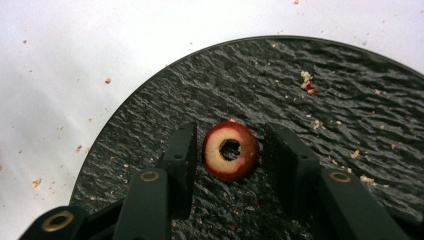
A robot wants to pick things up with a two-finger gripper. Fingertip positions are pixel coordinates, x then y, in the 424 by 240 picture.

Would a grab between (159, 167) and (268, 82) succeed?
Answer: No

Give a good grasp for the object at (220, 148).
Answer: [[203, 110], [259, 194]]

